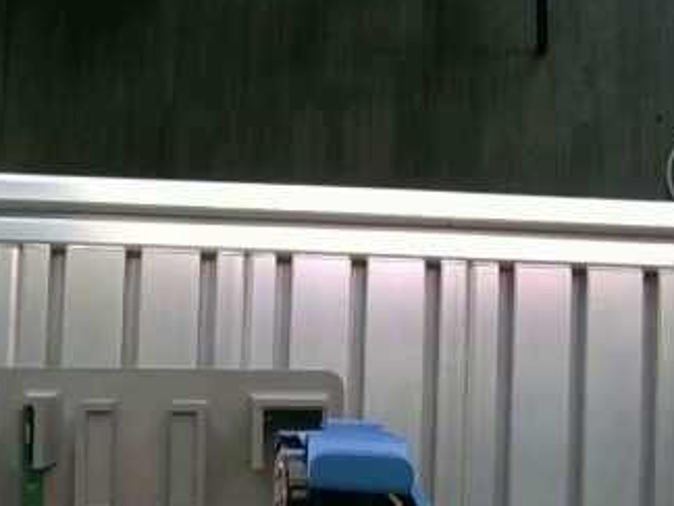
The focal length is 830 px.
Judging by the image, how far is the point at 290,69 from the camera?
1.328m

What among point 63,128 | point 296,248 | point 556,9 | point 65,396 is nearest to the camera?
point 65,396

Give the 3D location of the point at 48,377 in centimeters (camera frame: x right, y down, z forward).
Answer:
(-14.7, 6.4, 40.9)

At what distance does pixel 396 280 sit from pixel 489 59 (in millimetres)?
994

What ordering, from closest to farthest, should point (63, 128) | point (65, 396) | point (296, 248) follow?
point (65, 396)
point (296, 248)
point (63, 128)

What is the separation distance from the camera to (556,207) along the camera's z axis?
45.7 centimetres

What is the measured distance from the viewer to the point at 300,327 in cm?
43.5

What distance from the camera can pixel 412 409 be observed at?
1.425ft

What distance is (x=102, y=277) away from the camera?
42.9 cm

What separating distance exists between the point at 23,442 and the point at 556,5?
1224 millimetres

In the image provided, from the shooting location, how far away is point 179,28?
132.4 cm

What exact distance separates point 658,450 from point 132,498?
0.281 metres

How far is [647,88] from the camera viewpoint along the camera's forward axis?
138.1cm

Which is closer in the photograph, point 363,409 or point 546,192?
point 363,409

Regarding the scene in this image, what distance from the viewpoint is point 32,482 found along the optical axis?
0.386 m

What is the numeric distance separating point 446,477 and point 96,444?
0.183 m

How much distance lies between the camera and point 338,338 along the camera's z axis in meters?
0.436

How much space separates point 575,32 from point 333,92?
1.318ft

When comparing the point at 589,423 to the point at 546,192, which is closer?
the point at 589,423

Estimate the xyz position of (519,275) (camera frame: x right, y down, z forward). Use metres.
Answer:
(0.097, 0.013, 0.450)

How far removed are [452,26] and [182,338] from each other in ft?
3.454

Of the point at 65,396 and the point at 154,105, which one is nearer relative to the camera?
the point at 65,396

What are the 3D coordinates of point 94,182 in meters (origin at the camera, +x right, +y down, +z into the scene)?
(-0.128, -0.037, 0.436)
